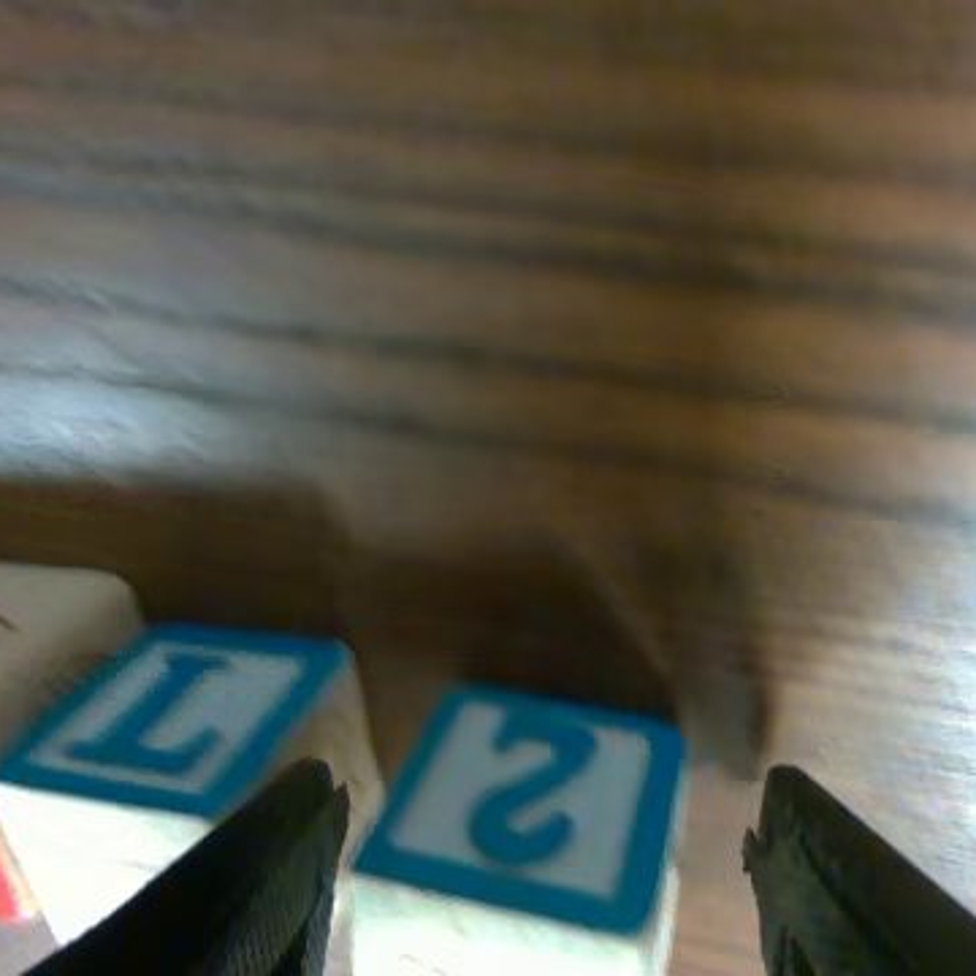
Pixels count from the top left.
Relative to my fingertips, how far to the side is the pale block at <516, 877>? Answer in inches. Leave out the unit. Count right as positive.
=> -0.1
